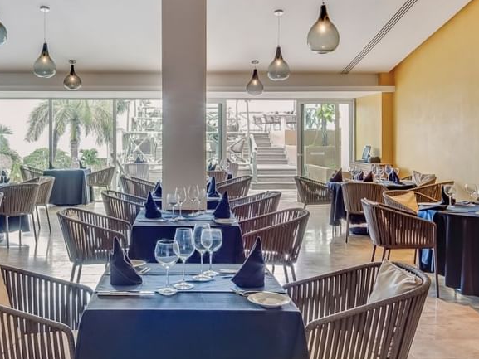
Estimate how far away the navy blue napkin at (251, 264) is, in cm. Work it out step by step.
Endpoints: (260, 239), (234, 283)
Physical size: about 22.0 cm
Size in pixels = sqrt((260 - 234)^2 + (283 - 239)^2) = 51 px
Focal length: about 560 px
Depth = focal length * physical size / size in pixels = 560 * 22.0 / 51 = 241.6 cm
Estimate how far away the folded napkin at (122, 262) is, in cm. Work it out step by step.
Endpoints: (113, 238), (141, 284)
Physical size: about 22.5 cm
Size in pixels = sqrt((141 - 113)^2 + (284 - 238)^2) = 54 px
Depth = focal length * physical size / size in pixels = 560 * 22.5 / 54 = 233.3 cm
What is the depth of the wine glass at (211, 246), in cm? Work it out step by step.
Endpoints: (219, 228), (208, 263)
Physical size: about 17.0 cm
Size in pixels = sqrt((219 - 208)^2 + (263 - 228)^2) = 37 px
Depth = focal length * physical size / size in pixels = 560 * 17.0 / 37 = 257.3 cm
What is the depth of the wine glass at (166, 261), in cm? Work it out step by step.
Endpoints: (167, 239), (167, 295)
Physical size: about 24.8 cm
Size in pixels = 295 - 239 = 56 px
Depth = focal length * physical size / size in pixels = 560 * 24.8 / 56 = 248.0 cm
